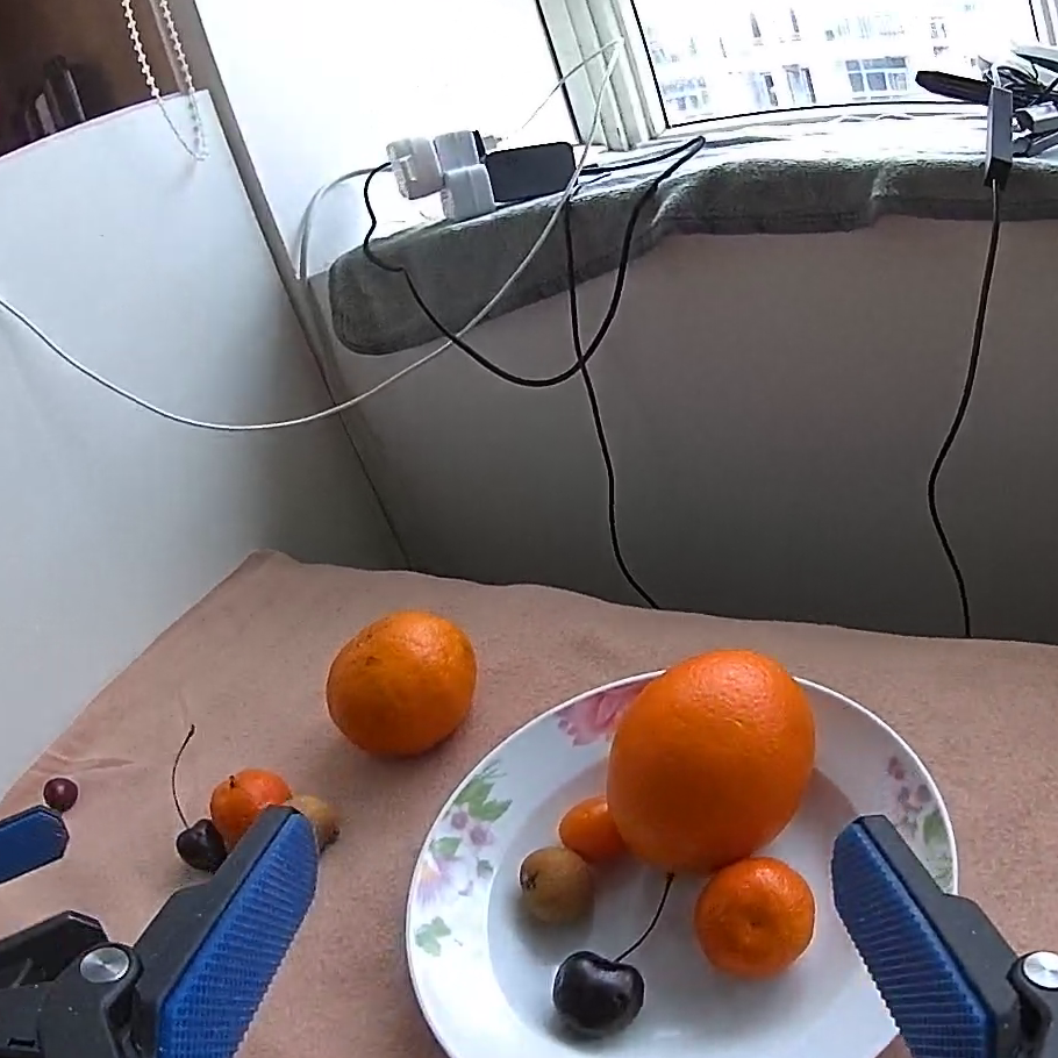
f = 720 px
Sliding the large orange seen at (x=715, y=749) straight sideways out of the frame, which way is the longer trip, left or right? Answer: left
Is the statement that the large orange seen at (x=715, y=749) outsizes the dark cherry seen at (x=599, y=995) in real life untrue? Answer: no
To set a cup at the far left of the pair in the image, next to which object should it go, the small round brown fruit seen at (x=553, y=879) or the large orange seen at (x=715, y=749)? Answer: the small round brown fruit
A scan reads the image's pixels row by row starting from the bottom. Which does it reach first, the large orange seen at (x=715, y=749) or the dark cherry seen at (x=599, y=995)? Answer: the dark cherry
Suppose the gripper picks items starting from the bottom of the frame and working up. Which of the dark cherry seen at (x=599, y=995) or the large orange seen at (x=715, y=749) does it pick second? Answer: the large orange
